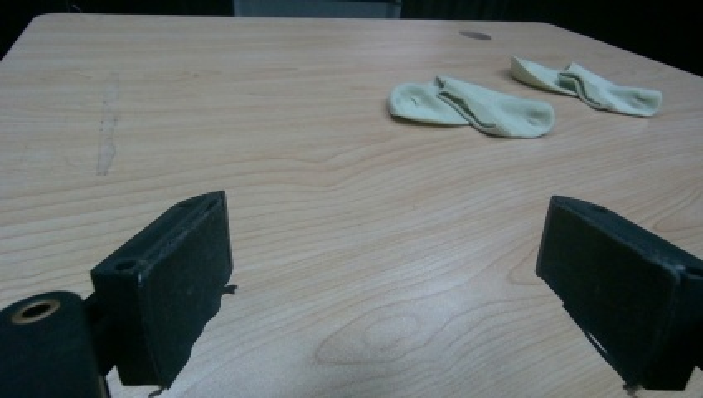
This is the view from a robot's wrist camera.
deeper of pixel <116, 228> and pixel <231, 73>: pixel <231, 73>
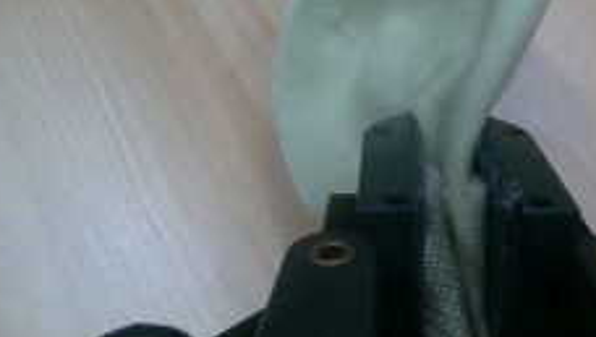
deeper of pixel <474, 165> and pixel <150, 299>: pixel <150, 299>
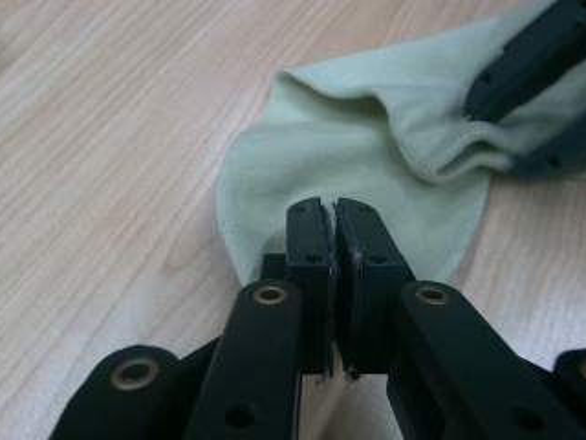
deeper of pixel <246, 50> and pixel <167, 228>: pixel <246, 50>
